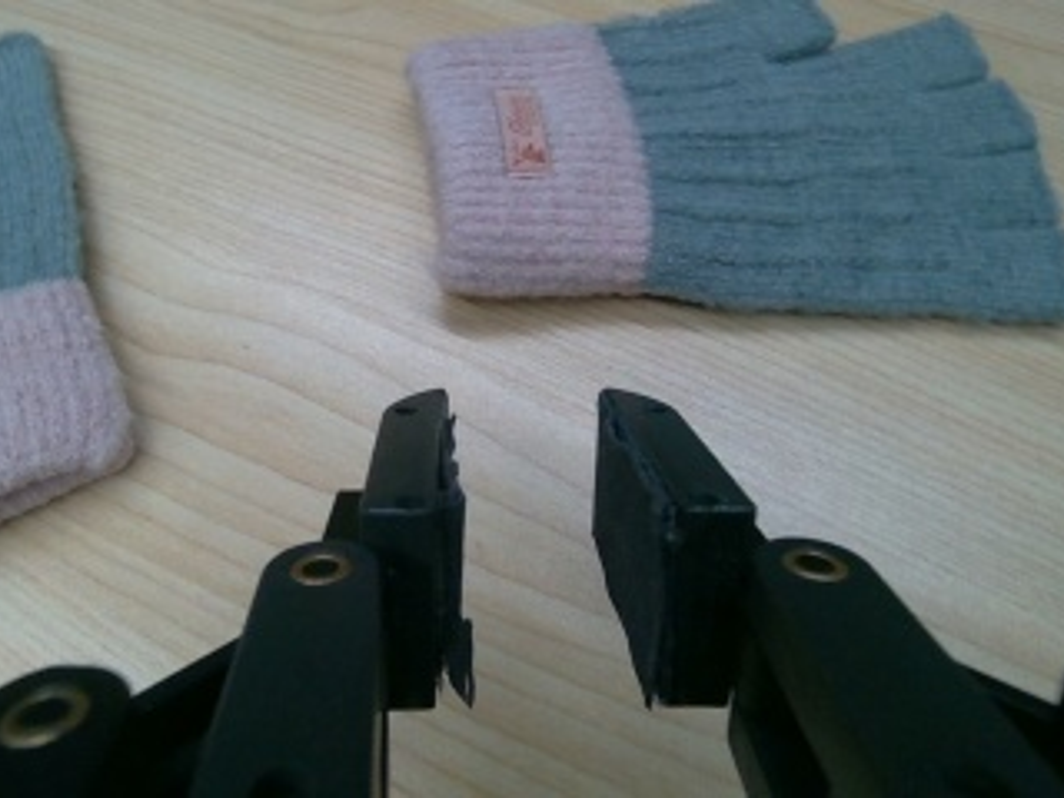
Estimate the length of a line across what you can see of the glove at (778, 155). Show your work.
Real span ≈ 15.8 cm
Opposite edges: (426, 138), (1041, 169)
Apparent span = √((1041 − 426)² + (169 − 138)²) = 616 px
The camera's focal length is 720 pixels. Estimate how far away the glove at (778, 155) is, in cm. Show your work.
Distance from the camera = focal length × real span ÷ apparent span = 720 × 15.8 ÷ 616 = 18.5 cm
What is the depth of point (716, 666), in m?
0.077
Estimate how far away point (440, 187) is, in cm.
17.4
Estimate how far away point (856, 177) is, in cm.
18.6
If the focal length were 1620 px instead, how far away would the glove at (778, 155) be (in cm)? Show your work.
Distance from the camera = focal length × real span ÷ apparent span = 1620 × 15.8 ÷ 616 = 41.6 cm
